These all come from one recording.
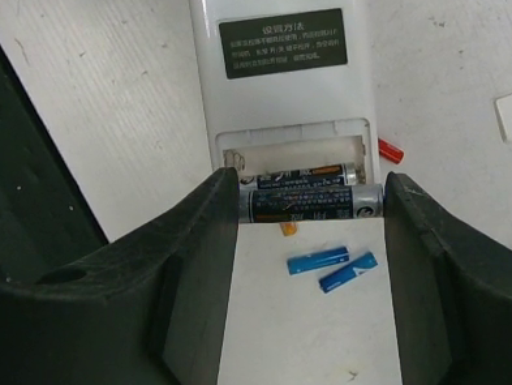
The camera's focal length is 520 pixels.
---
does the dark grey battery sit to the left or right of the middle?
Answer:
Right
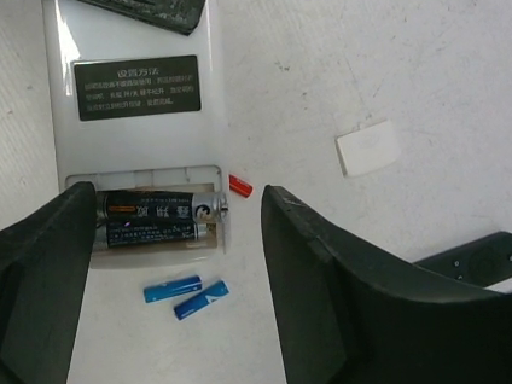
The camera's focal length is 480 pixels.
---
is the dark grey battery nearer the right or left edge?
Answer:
Left
